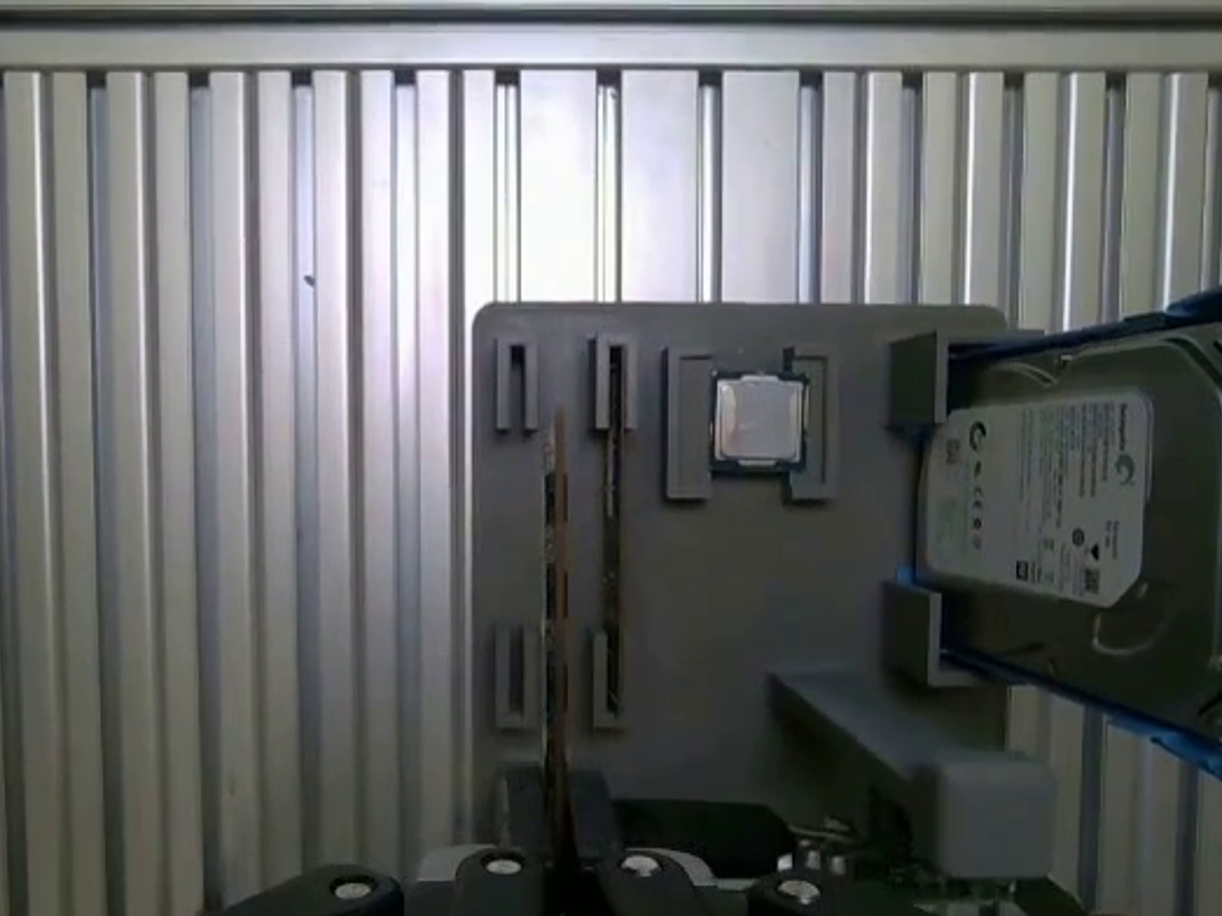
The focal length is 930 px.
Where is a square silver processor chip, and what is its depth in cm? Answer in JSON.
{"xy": [760, 407], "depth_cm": 34.2}
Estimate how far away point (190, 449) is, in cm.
36.0
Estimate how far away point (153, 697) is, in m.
0.366
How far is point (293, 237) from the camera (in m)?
0.357
